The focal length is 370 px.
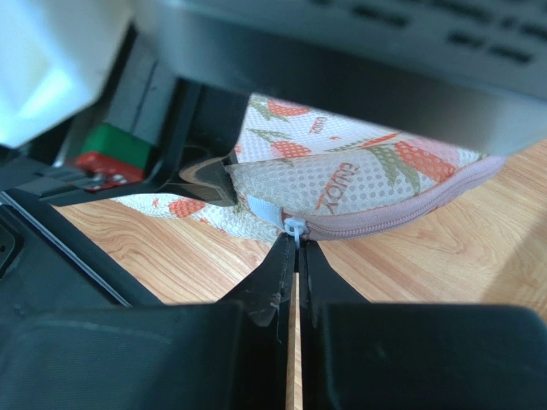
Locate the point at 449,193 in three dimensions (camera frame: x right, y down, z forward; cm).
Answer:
(7.2, -0.5, 14.4)

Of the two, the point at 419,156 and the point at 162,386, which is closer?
the point at 162,386

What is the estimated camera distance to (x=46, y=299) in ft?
1.12

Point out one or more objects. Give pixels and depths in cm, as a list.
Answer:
- pink zipper (420, 209): 13.7 cm

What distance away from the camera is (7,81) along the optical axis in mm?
49

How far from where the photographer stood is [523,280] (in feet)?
0.76

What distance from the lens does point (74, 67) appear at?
1.93 inches

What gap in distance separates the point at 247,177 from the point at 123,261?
22.6 centimetres

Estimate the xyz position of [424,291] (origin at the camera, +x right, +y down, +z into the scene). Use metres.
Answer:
(0.106, 0.061, 0.250)

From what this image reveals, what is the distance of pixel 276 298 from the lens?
3.34 inches

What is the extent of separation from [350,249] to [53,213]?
28.1 cm

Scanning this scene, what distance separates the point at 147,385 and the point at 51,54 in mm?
42

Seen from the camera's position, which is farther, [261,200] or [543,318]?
[543,318]

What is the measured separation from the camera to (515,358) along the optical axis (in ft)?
0.10

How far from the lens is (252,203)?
0.14 meters

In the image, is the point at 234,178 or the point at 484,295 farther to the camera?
the point at 484,295

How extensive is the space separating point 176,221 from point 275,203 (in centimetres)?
19.9

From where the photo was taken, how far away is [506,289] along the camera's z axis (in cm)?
23.5
